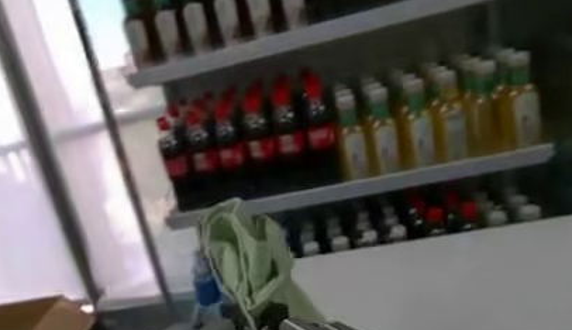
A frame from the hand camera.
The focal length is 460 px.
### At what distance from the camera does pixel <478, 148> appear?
1.090 m or so.

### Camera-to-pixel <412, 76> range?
1.095 m or so.

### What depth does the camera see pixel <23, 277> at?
I'd say 1.905 m.

